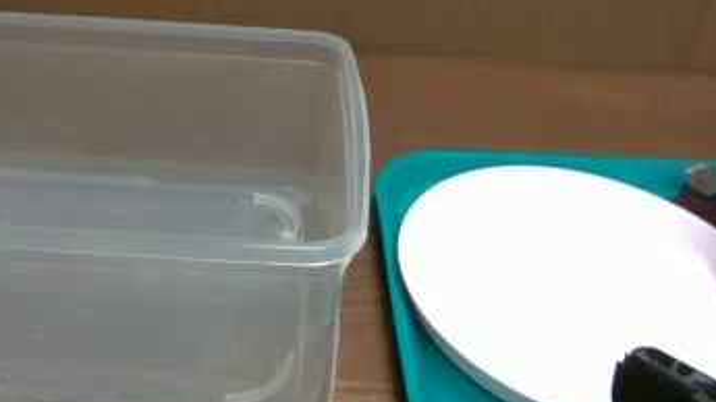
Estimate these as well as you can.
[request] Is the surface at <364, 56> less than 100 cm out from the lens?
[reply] Yes.
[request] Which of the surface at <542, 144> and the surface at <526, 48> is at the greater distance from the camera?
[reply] The surface at <526, 48>.
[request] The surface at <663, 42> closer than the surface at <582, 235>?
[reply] No.
